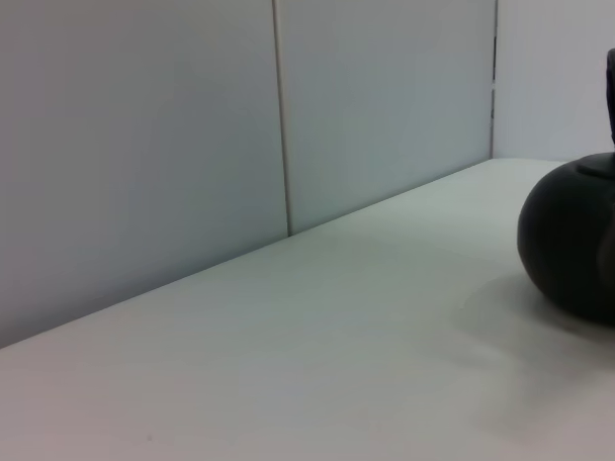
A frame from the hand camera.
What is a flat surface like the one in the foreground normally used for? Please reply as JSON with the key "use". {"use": "placing things on or working at"}
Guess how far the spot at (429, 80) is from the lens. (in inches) 28.0 inches
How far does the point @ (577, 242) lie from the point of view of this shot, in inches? 13.6 inches
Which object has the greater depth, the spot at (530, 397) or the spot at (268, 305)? The spot at (268, 305)
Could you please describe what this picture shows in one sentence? A dark, rounded object is partly visible at the right edge, on or above a plain white surface bordered by pale grey panels.
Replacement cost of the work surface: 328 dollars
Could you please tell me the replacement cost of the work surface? 328 dollars
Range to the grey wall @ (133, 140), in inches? 17.6 inches
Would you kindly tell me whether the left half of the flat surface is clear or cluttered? The left half of the surface is clear.
